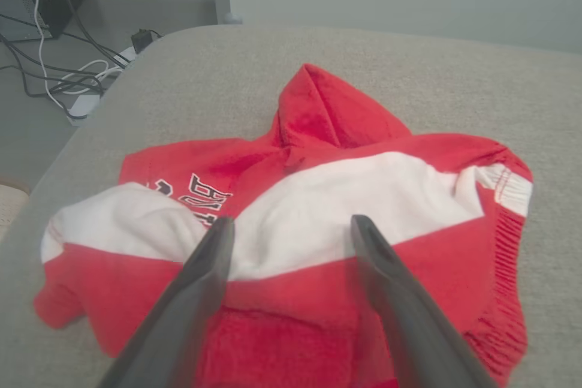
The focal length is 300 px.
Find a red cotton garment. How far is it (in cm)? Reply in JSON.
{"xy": [338, 164], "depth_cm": 11.7}
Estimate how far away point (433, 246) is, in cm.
10.3
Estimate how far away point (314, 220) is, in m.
0.101
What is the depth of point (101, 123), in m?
0.216
